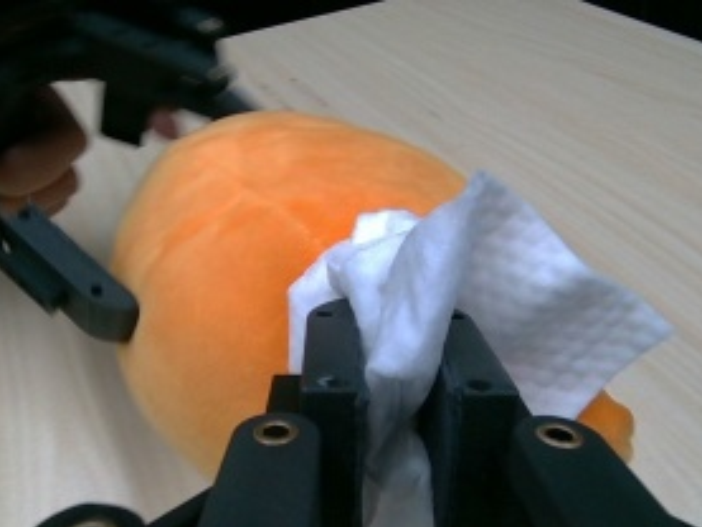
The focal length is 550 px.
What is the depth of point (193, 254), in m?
0.128
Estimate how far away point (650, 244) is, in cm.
27.5
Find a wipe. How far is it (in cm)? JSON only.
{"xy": [525, 300], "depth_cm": 10.4}
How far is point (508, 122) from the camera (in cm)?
36.9
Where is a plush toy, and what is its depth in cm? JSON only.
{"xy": [257, 191], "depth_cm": 13.3}
